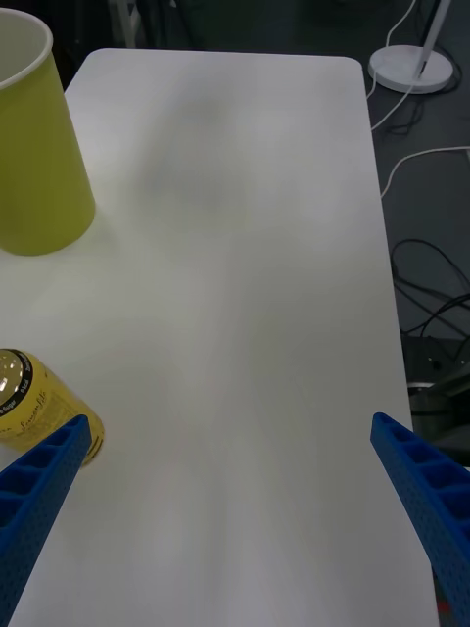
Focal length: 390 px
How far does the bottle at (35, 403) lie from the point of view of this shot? 27.1 cm
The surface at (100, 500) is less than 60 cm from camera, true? yes
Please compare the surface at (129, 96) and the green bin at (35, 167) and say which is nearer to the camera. the green bin at (35, 167)
